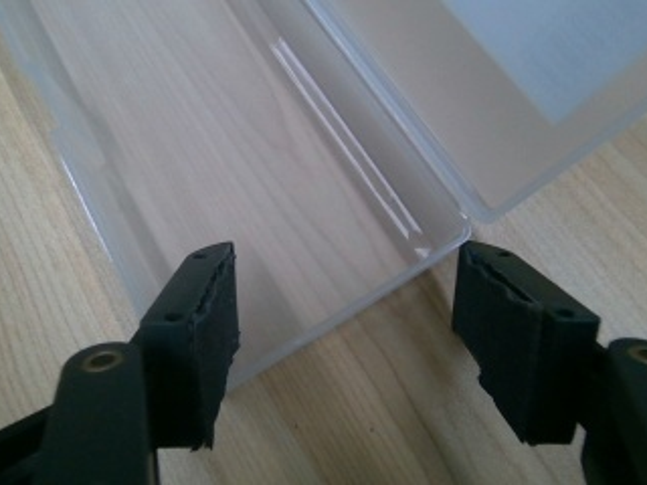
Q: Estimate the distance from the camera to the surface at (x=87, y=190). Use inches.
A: Maybe 4.7 inches.
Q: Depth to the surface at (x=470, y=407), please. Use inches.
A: 4.1 inches or so.
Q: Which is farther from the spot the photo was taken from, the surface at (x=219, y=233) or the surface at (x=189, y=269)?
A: I think the surface at (x=219, y=233).
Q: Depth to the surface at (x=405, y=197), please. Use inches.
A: The depth is 4.7 inches.
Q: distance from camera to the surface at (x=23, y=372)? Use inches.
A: I'd estimate 4.2 inches.
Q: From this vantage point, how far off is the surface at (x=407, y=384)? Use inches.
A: About 4.1 inches from the camera.
